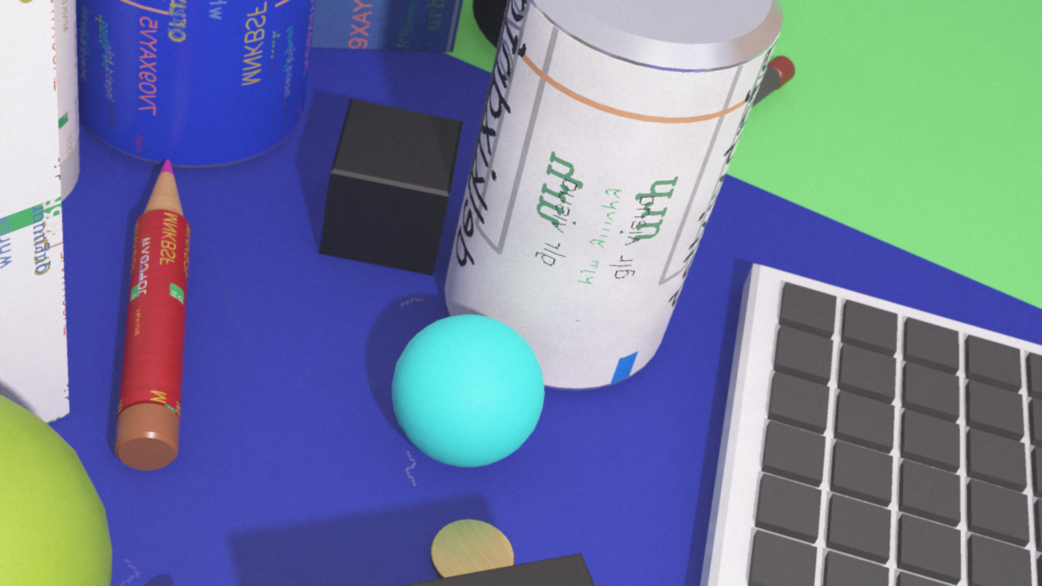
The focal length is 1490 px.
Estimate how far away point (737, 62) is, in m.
0.343
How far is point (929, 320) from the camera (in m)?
0.451
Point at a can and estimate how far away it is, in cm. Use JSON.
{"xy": [602, 171], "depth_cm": 35.9}
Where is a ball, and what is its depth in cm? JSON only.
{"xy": [467, 390], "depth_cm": 36.9}
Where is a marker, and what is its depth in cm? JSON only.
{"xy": [155, 332], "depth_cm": 38.8}
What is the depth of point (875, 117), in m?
0.546
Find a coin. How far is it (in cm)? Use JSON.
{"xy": [470, 549], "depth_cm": 37.6}
